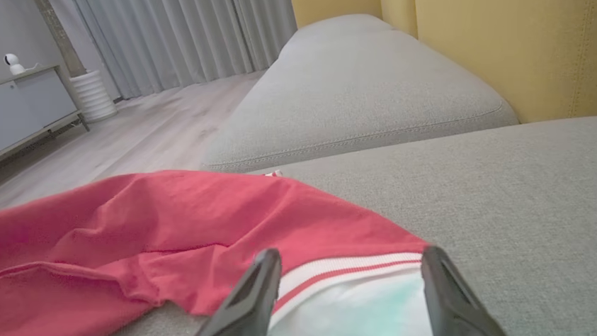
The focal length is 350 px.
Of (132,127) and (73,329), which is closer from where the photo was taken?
(73,329)

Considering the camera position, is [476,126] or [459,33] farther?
[459,33]

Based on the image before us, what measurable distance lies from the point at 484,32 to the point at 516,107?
8.34 inches

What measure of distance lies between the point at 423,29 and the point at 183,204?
52.27 inches

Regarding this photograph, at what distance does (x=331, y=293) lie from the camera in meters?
0.138

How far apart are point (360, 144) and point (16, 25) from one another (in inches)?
134.10

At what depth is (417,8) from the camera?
1409mm

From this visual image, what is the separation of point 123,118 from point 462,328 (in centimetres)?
342.1

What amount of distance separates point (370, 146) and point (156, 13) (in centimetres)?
368.4

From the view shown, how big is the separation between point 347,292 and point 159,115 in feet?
9.694

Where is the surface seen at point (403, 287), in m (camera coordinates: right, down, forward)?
(0.039, 0.045, 0.124)

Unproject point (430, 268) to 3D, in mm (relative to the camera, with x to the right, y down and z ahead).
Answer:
(36, 27, 90)

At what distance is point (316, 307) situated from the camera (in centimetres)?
13.8

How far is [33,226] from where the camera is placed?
0.777ft

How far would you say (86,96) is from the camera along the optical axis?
317.3 centimetres

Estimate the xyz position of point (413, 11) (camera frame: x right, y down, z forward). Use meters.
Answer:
(0.483, -0.645, 1.527)

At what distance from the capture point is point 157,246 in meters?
0.234

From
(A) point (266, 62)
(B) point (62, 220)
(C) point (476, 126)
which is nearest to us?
(B) point (62, 220)

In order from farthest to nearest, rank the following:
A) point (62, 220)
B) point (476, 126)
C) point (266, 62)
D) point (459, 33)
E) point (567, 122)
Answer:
point (266, 62) > point (459, 33) > point (476, 126) > point (567, 122) > point (62, 220)

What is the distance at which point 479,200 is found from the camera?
24.5 centimetres

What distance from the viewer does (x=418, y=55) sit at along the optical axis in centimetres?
87.5

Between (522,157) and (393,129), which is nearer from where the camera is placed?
(522,157)

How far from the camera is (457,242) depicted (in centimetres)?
21.0
